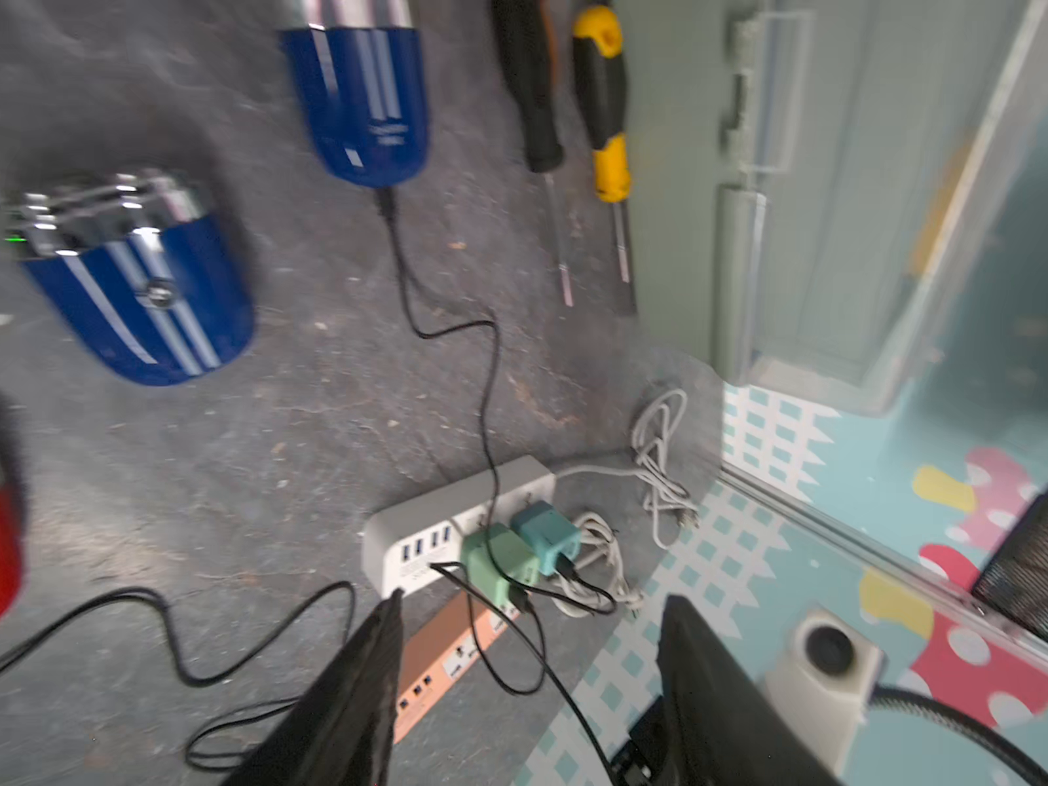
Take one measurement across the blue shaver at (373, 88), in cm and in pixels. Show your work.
Actual span ≈ 4.9 cm
Edges: (299, 97), (423, 83)
Span in pixels = √((423 - 299)² + (97 - 83)²) = 125 px
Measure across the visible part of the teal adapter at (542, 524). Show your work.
Actual span ≈ 4.6 cm
Edges: (530, 505), (562, 555)
Span in pixels = √((562 - 530)² + (555 - 505)²) = 59 px
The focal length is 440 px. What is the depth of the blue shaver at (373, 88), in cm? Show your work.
Depth = focal length × actual span / span in pixels = 440 × 4.9 / 125 = 17.2 cm
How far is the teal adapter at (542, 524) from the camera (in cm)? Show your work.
Depth = focal length × actual span / span in pixels = 440 × 4.6 / 59 = 34.3 cm
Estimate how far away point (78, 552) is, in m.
0.188
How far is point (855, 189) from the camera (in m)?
0.233
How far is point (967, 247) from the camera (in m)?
0.225
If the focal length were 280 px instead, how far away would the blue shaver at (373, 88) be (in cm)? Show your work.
Depth = focal length × actual span / span in pixels = 280 × 4.9 / 125 = 11.0 cm
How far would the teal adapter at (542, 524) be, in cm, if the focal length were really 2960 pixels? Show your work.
Depth = focal length × actual span / span in pixels = 2960 × 4.6 / 59 = 230.8 cm
